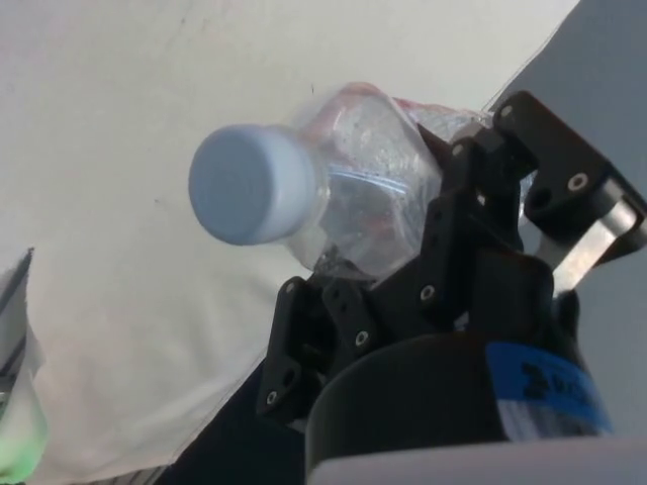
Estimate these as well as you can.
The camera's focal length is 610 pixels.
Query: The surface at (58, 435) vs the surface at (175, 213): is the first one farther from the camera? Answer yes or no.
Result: yes
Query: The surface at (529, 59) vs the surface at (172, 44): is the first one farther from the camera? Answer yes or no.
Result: yes
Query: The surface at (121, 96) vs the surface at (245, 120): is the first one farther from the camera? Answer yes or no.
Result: no
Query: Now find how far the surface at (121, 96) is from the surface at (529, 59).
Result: 47.4 centimeters
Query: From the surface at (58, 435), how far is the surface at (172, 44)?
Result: 50.1 centimeters
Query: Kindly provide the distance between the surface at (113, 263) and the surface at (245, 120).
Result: 17.4 centimeters
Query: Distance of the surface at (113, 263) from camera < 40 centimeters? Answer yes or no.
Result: no
